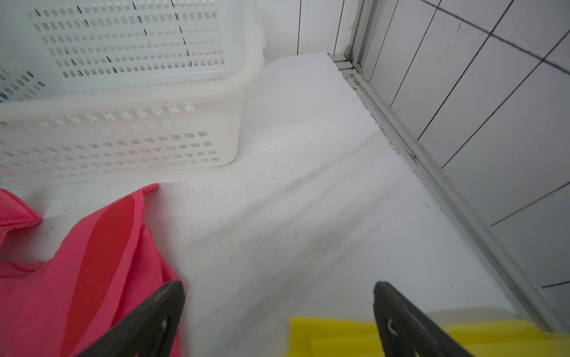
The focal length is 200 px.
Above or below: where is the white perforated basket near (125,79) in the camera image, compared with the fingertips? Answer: Above.
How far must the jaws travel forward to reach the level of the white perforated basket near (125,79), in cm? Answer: 30.9 centimetres.
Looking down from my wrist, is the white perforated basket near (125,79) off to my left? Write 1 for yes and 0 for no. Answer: 1
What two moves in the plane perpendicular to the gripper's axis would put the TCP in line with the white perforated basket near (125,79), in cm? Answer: Left: 26.3 centimetres / up: 7.6 centimetres.
